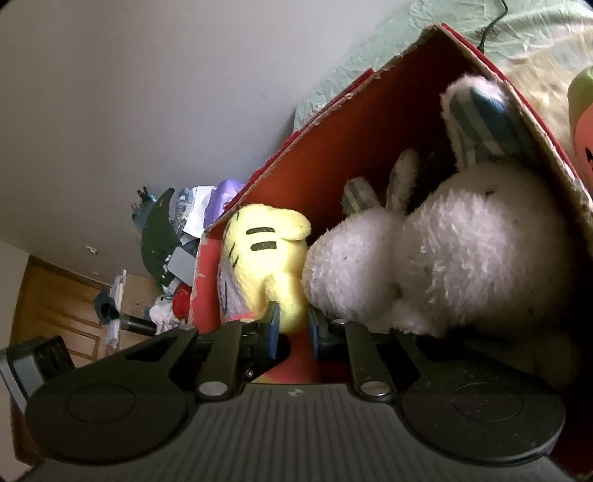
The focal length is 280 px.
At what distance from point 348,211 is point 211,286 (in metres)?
0.162

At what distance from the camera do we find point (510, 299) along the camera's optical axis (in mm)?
63

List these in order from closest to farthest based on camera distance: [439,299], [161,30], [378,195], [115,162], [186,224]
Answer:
1. [439,299]
2. [378,195]
3. [161,30]
4. [186,224]
5. [115,162]

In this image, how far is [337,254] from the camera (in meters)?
0.131

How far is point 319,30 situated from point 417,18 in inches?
7.35

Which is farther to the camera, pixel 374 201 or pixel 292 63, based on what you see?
pixel 292 63

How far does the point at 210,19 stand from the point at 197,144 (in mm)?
358

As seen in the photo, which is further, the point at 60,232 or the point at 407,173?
the point at 60,232

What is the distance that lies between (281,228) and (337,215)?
3.02 inches

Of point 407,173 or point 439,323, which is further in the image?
point 407,173

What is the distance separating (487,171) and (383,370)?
78 millimetres

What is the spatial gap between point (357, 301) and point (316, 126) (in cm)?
11.2

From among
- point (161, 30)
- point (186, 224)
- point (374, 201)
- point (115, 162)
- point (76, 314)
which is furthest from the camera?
point (76, 314)

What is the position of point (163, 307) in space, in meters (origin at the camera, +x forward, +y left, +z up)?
(0.748, 0.404, -0.195)

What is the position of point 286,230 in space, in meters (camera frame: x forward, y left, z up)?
(0.187, 0.008, 0.009)

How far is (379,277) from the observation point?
0.119 meters

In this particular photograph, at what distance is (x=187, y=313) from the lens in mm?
623

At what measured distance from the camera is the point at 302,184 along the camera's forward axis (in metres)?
0.216

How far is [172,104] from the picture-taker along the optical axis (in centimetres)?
56.3

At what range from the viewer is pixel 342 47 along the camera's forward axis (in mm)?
436

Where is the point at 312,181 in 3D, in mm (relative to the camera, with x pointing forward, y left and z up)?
(213, -11, 48)

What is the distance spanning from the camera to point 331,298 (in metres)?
0.130

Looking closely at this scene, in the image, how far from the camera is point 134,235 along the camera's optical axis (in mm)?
1163
